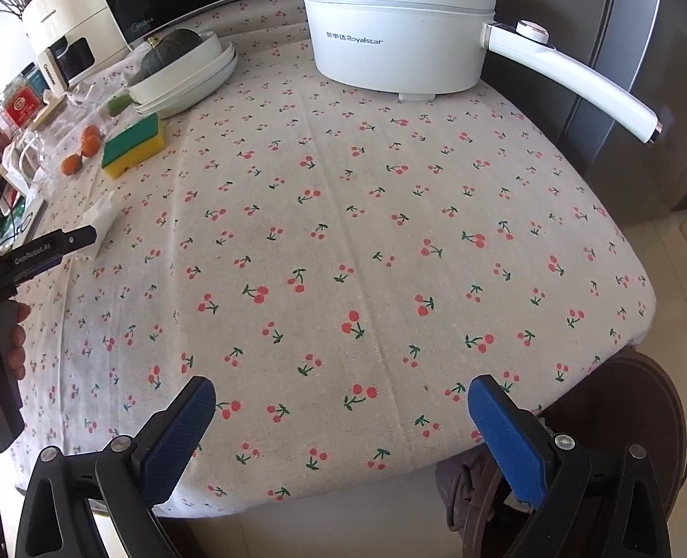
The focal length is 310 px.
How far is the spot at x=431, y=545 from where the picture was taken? 32.7 centimetres
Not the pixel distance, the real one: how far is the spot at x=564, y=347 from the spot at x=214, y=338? 22.3 centimetres
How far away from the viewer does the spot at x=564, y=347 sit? 15.3 centimetres
